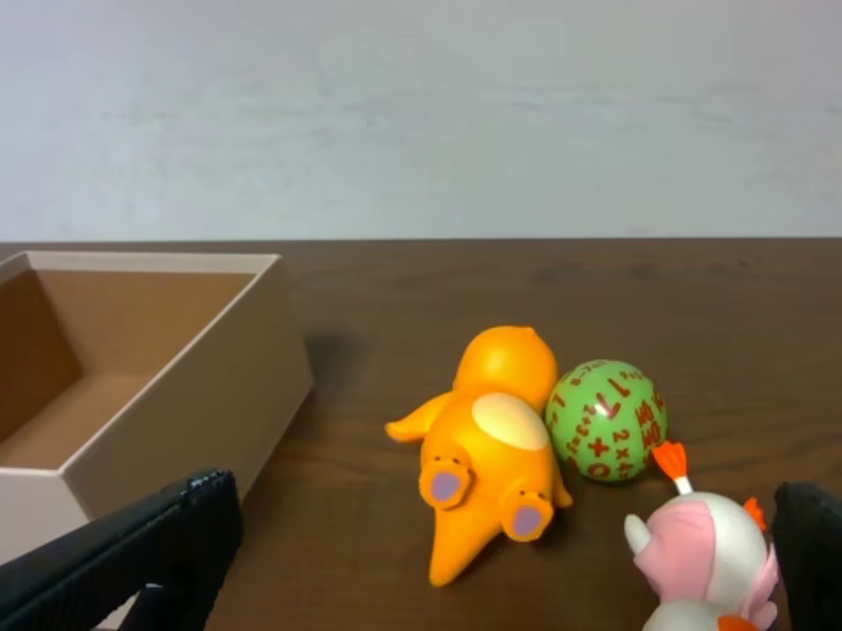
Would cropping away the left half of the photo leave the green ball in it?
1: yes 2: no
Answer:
1
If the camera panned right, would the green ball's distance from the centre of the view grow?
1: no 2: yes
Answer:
1
